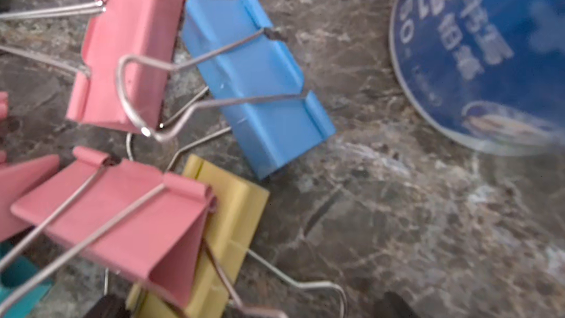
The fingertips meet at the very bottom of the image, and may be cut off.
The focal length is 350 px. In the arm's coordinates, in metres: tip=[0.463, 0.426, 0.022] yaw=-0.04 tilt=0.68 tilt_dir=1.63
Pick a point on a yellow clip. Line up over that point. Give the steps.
Yellow clip: at (204, 267)
Where the gripper would land: (250, 305)
Error right in the image ~ -0.012 m
Error up in the image ~ 0.013 m
Image right, in the arm's axes = (cos(yaw), sin(yaw)) = (cos(-0.04), sin(-0.04)) = (0.999, -0.040)
Image up, in the arm's axes = (-sin(yaw), cos(yaw)) = (0.040, 0.999)
Move = error right * image right + error up * image up = -0.012 * (0.999, -0.040) + 0.013 * (0.040, 0.999) = (-0.011, 0.013) m
Target = tip + move = (0.463, 0.426) + (-0.011, 0.013) = (0.452, 0.439) m
Length of the move = sqrt((-0.011)**2 + 0.013**2) = 0.017 m
Lined up before the move (within 0.02 m)? 0.017 < 0.02, so yes
